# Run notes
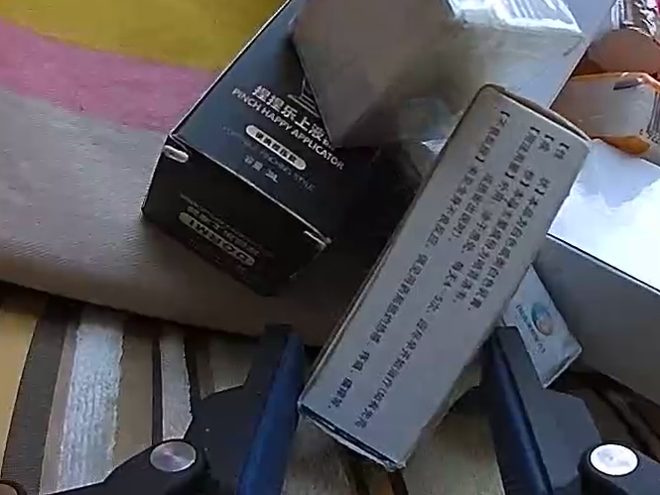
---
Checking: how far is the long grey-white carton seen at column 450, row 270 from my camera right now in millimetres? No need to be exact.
110 millimetres
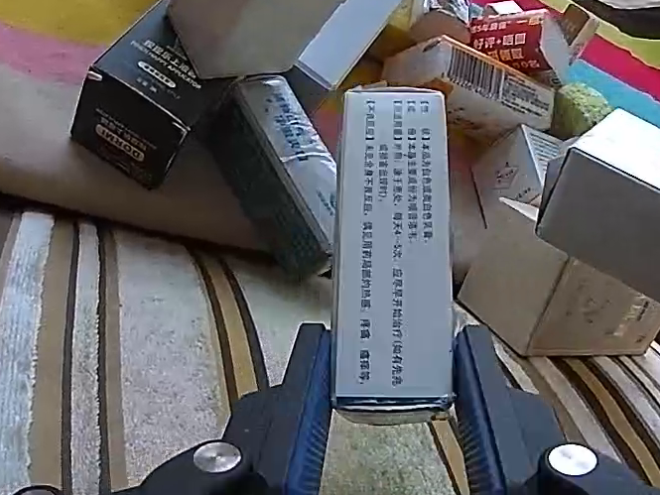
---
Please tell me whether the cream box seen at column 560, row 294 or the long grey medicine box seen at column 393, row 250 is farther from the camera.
The cream box
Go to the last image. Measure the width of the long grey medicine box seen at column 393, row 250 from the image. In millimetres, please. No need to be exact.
24 millimetres
